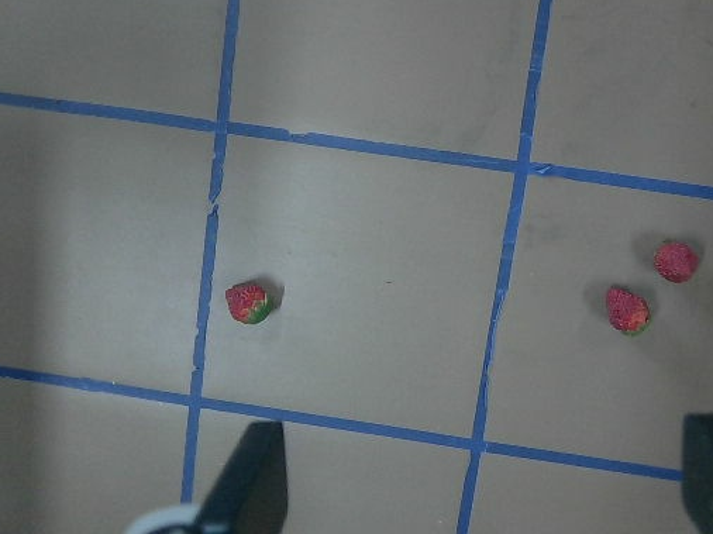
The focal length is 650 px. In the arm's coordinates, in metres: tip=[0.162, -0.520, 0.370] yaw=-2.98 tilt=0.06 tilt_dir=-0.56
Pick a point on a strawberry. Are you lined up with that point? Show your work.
Strawberry: pixel (630, 314)
Going straight down, the gripper lands at: (471, 240)
Gap right in the image ~ 0.120 m
Gap up in the image ~ -0.057 m
Image right, in the arm's axes = (cos(yaw), sin(yaw)) = (cos(-2.98), sin(-2.98)) = (-0.987, -0.161)
Image up, in the arm's axes = (-sin(yaw), cos(yaw)) = (0.161, -0.987)
Move = gap right * image right + gap up * image up = 0.120 * (-0.987, -0.161) + (-0.057) * (0.161, -0.987) = (-0.128, 0.037) m
Goal = tip + move = (0.162, -0.520) + (-0.128, 0.037) = (0.034, -0.483) m
Distance to move = sqrt((-0.128)**2 + 0.037**2) = 0.133 m
Lined up (within 0.02 m)? 0.133 >= 0.02, so no
